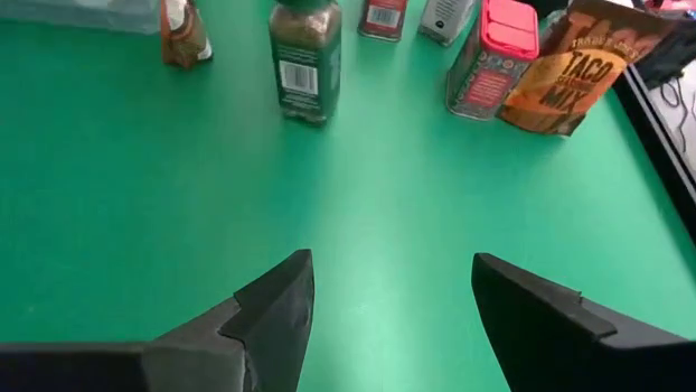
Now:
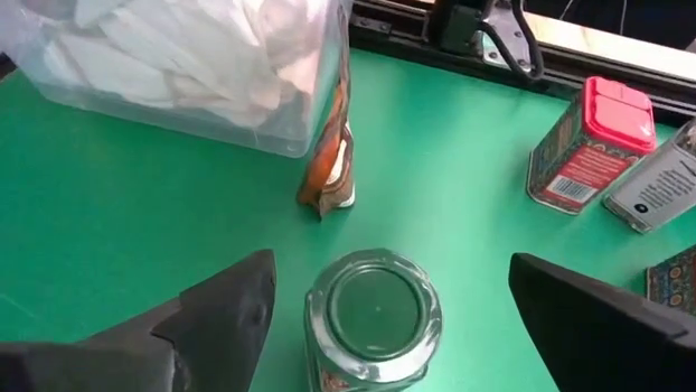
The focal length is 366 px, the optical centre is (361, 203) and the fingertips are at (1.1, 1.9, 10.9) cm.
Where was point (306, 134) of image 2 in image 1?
[151, 7]
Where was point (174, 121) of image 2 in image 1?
[26, 9]
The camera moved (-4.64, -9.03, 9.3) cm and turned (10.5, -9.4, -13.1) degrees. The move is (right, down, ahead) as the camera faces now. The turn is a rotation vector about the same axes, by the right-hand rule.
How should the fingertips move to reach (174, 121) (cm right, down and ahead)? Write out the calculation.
Match in image 1: (26, 9)
Lens distortion: small
Without the rotation = (26, 9) rotated by (-10.5, 9.4, 13.1) degrees = (178, 53)
Disparity in y = 53 − 121 = -68 px
Pixels from centre = 53 − 203 = -150 px
Depth = (focal length × move down − pixels from centre × move ahead) ÷ disparity = (366 × (-9.03) − (-150) × 9.3) ÷ (-68) = (-3304.98 − (-1395)) ÷ (-68) = -1909.98 ÷ (-68) = 28.1 cm
Right of the camera ≈ -14.6 cm
Down from the camera ≈ -6.3 cm
Offset = (right, down, depth) − fingertips = (-14.6, -6.3, 28.1) − (1.1, 1.9, 10.9) = (-15.7, -8.2, 17.2) cm
If I closed now, would that point be between the fingertips? no
